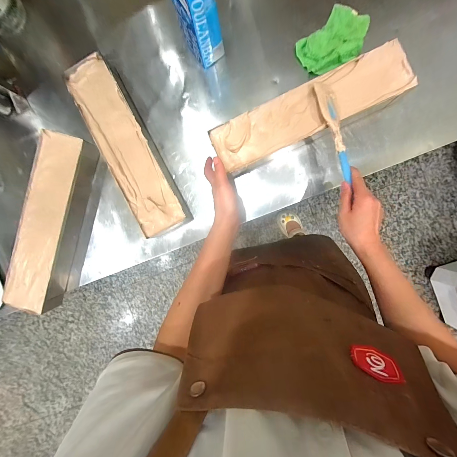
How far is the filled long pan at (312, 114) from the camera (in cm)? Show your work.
Opposite edges: (217, 155), (408, 61)
Physical size ≈ 45.0 cm
Apparent size = √((408 - 217)² + (155 - 61)²) = 213 px
Focal length ≈ 230 px
Depth = focal length · physical size / apparent size = 230 · 45.0 / 213 = 48.6 cm
